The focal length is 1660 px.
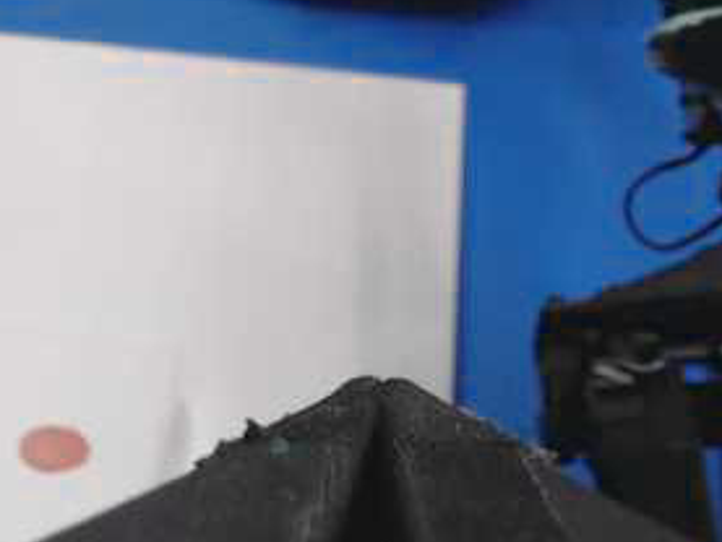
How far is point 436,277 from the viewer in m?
0.580

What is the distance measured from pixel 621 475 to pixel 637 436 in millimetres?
10

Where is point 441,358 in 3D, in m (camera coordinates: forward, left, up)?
(0.545, -0.026, -0.029)

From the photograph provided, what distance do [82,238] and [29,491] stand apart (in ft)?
1.403

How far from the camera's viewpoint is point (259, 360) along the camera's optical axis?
20.99 inches

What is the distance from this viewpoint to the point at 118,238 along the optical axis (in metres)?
0.582

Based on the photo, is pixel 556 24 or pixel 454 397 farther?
pixel 556 24

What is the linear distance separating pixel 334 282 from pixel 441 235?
0.164ft

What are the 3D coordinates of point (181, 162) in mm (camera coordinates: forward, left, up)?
(625, 66, 39)

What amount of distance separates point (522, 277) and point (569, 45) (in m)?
0.175

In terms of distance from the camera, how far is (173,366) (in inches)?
19.76

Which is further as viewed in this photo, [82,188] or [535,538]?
[82,188]

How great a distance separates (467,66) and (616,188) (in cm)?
10.0

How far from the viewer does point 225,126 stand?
2.124 feet

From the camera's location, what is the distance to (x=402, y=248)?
592 mm

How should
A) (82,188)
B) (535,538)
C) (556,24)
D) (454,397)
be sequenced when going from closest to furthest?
1. (535,538)
2. (454,397)
3. (82,188)
4. (556,24)

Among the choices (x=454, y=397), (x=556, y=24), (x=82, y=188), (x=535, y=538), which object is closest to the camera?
(x=535, y=538)

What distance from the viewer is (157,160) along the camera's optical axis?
625mm

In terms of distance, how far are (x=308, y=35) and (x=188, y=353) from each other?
0.745ft

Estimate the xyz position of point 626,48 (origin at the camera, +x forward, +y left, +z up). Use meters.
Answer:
(0.738, -0.115, 0.096)

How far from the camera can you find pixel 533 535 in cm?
7.9

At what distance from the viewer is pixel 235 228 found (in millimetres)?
593
